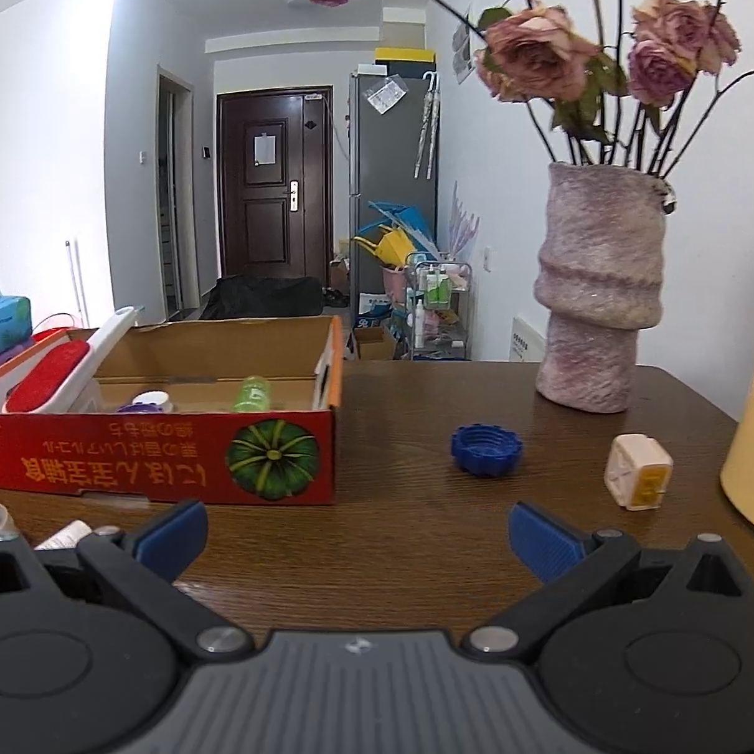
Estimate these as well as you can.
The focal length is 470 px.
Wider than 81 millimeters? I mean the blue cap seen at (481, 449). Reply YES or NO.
NO
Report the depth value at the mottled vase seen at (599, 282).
roughly 374 millimeters
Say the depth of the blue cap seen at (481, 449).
roughly 346 millimeters
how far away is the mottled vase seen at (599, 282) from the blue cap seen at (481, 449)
roughly 192 millimeters
